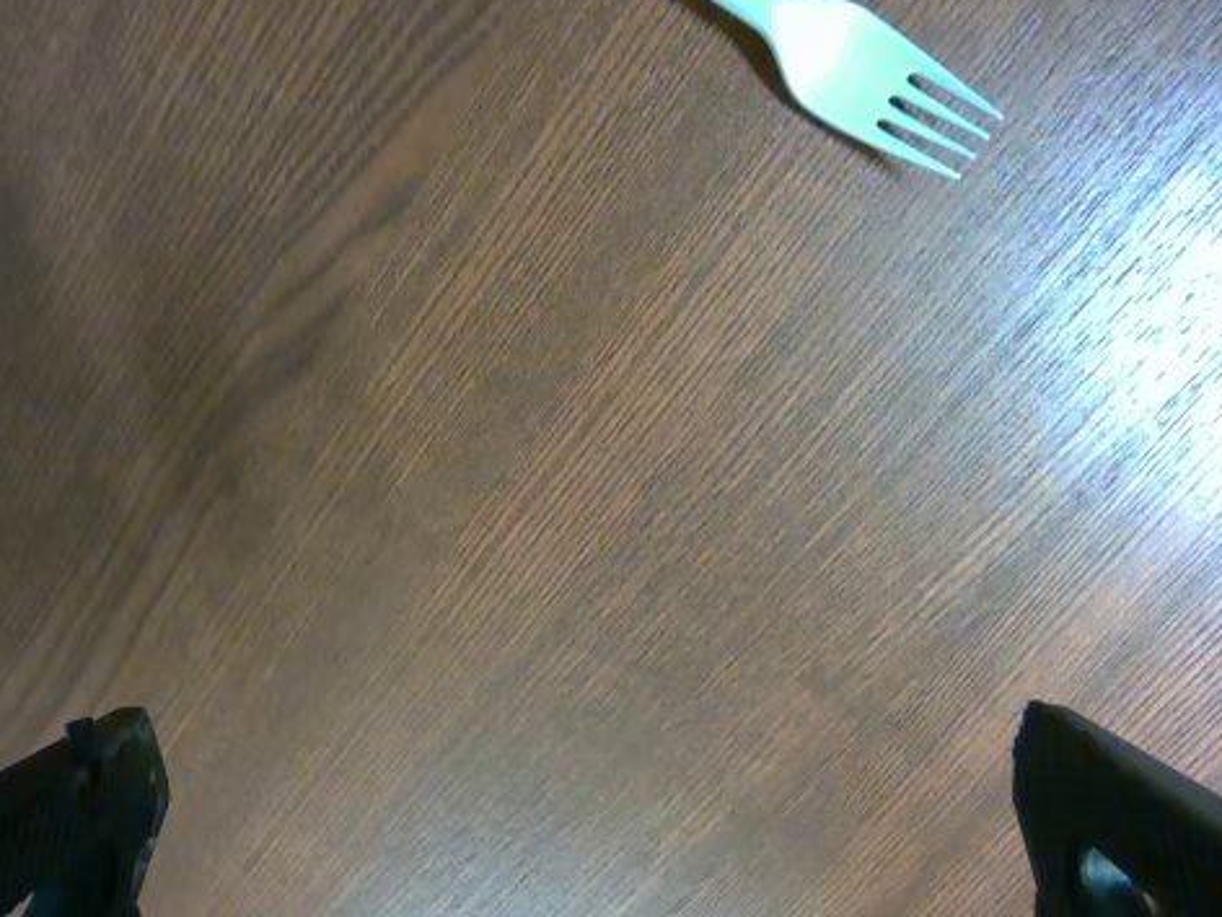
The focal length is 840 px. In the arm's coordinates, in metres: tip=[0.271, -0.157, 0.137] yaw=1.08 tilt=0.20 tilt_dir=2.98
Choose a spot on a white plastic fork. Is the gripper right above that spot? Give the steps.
White plastic fork: pixel (853, 66)
Going straight down, the gripper lands at: (603, 448)
Error right in the image ≈ 0.059 m
Error up in the image ≈ 0.100 m
Image right, in the arm's axes = (cos(yaw), sin(yaw)) = (cos(1.08), sin(1.08)) = (0.471, 0.882)
Image up, in the arm's axes = (-sin(yaw), cos(yaw)) = (-0.882, 0.471)
Move = error right × image right + error up × image up = 0.059 × (0.471, 0.882) + 0.100 × (-0.882, 0.471) = (-0.060, 0.099) m
New position = tip + move = (0.271, -0.157) + (-0.060, 0.099) = (0.211, -0.058) m
Distance to move = √((-0.060)² + 0.099²) = 0.116 m
Lined up (within 0.02 m)? 0.116 ≥ 0.02, so no
